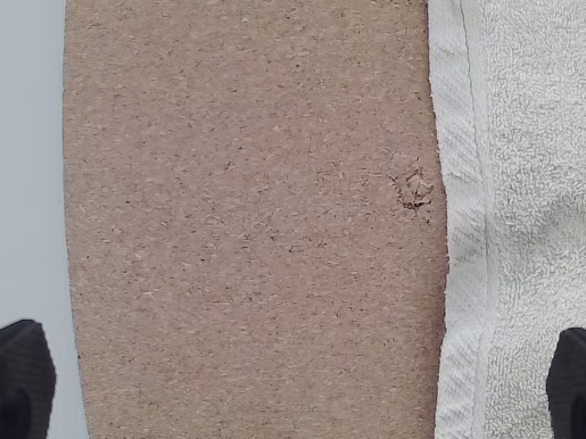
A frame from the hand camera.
(1) Checking: how far is the spot at pixel (285, 14) from my camera right now? Tell me briefly.
Solution: Close to 203 millimeters.
(2) Estimate how far the spot at pixel (450, 66) lies from the spot at pixel (95, 367) in the physical scene. Tell me briefly.
Solution: Somewhere around 163 millimeters.
(3) Measure the spot at pixel (182, 245) to the spot at pixel (105, 151), straight line. Tell me briefly.
Solution: That's roughly 42 millimeters.
(4) Tell me how far it is between the spot at pixel (311, 433) and the spot at pixel (285, 14). Tell me briefly.
Solution: About 146 millimeters apart.
(5) Could you estimate how far the spot at pixel (18, 228) is from the camera? Tell me briefly.
Solution: I'd estimate 207 millimeters.
